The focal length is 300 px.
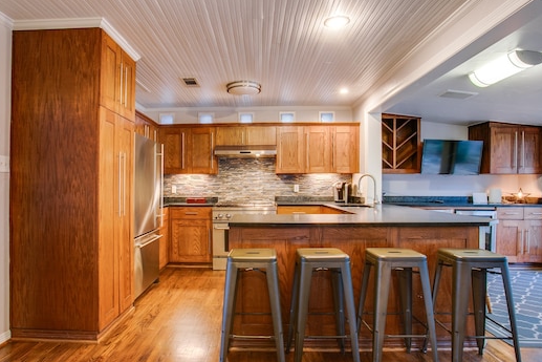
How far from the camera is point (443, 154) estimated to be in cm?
506

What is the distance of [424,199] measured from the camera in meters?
5.20

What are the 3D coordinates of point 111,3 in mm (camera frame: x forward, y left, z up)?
(2047, 1130, 1251)

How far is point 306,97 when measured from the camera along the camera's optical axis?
178 inches

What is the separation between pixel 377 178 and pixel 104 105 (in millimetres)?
3667

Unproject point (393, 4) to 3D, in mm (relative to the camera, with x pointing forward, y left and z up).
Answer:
(2143, -845, 1224)

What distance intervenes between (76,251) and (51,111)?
1092mm

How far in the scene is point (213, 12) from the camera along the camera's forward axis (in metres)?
2.19

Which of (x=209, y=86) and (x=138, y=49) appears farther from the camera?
(x=209, y=86)

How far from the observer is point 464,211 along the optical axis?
4738mm

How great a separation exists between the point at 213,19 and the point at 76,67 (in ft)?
3.69

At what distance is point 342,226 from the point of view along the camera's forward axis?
7.24ft

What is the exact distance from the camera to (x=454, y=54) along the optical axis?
7.64 feet

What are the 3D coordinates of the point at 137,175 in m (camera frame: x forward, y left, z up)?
(2.97, 1.37, 0.05)

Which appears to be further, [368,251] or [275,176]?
[275,176]

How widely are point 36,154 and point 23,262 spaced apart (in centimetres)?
84

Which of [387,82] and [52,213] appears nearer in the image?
[52,213]

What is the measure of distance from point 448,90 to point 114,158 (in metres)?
3.85

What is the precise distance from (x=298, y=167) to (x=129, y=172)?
2726 mm

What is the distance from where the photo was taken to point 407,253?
1970 millimetres

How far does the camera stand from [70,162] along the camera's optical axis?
2.21 metres

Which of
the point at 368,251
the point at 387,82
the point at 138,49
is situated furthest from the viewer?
the point at 387,82

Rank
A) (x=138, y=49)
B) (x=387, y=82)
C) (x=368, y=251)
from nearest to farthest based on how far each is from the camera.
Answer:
(x=368, y=251), (x=138, y=49), (x=387, y=82)
